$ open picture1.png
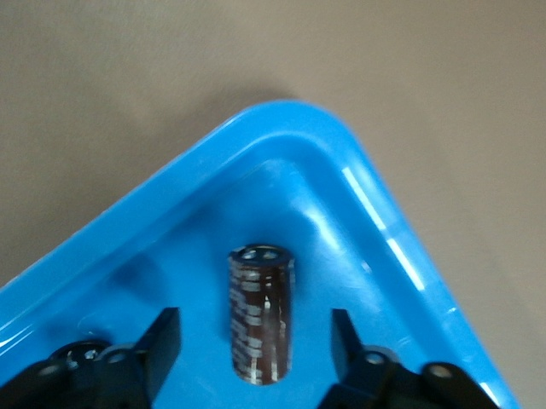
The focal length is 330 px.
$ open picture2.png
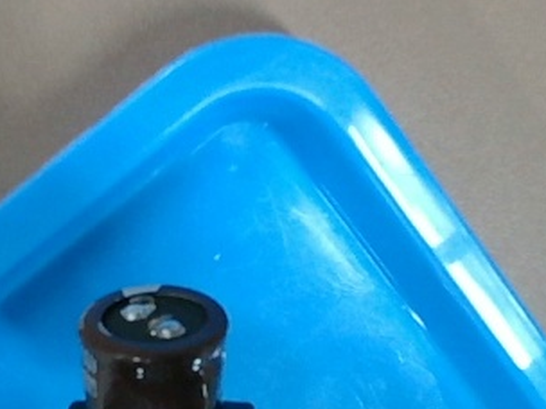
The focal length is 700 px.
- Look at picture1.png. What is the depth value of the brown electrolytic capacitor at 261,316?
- roughly 0.146 m
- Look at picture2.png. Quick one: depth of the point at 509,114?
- roughly 0.215 m
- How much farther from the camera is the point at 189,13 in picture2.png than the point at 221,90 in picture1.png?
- 0.040 m
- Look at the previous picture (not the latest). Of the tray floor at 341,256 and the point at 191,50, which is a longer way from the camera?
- the tray floor at 341,256
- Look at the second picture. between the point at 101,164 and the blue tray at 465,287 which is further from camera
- the blue tray at 465,287
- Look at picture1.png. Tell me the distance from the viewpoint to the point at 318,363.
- roughly 0.188 m
